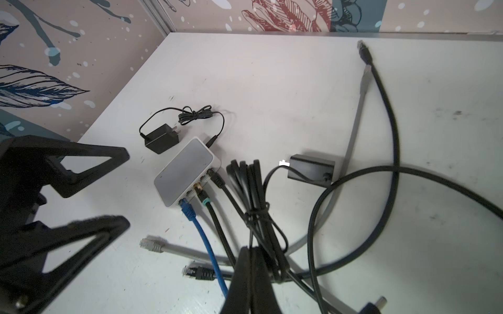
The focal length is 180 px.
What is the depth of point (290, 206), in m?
0.23
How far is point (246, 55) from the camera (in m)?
0.39
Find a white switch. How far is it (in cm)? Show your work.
Location: (187, 174)
Endpoints: (159, 196), (210, 150)
Size in pixels = sqrt((210 - 159)^2 + (196 - 150)^2) = 69 px
True size ≈ 10.4 cm
Distance from the camera = focal length * true size / size in pixels = 180 * 10.4 / 69 = 27.1 cm
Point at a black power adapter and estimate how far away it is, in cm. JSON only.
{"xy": [160, 137], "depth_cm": 32.3}
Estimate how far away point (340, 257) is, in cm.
18.8
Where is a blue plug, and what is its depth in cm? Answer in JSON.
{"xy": [187, 209], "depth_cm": 25.5}
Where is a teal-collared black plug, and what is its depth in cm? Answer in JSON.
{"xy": [203, 199], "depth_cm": 25.5}
